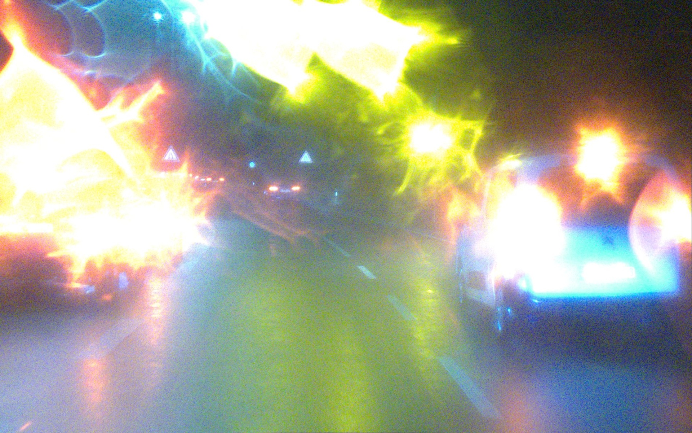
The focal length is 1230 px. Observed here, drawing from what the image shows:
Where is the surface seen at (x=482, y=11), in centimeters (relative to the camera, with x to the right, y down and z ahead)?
(432, -617, 3830)

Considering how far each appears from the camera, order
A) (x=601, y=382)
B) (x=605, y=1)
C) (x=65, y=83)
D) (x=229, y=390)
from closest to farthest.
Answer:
(x=229, y=390)
(x=601, y=382)
(x=65, y=83)
(x=605, y=1)

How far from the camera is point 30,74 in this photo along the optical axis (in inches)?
1146

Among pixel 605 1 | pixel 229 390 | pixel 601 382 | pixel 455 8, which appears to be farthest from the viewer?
pixel 455 8

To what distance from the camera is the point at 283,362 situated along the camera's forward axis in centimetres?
1069

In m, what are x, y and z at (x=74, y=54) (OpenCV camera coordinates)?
(-6.43, -3.72, 29.45)

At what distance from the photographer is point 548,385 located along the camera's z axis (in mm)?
10856

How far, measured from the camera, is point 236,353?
441 inches

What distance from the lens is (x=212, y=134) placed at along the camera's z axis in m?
58.5

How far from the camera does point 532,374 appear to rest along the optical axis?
35.6ft

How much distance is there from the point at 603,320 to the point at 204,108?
48.6 m

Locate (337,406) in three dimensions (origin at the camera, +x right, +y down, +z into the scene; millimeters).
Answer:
(-42, 1355, 8663)

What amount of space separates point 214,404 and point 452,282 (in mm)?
3094

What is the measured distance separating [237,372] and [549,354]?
2.81 m

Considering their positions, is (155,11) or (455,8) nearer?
(155,11)

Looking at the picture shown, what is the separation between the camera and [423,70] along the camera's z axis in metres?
51.9

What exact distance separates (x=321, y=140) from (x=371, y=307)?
61953 mm

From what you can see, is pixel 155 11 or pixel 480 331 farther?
pixel 155 11

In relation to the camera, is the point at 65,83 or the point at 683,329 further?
the point at 65,83

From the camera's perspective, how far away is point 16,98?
29.1 metres

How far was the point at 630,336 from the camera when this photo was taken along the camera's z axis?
10.8m

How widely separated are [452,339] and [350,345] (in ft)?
4.18

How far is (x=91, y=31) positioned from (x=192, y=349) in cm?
1924
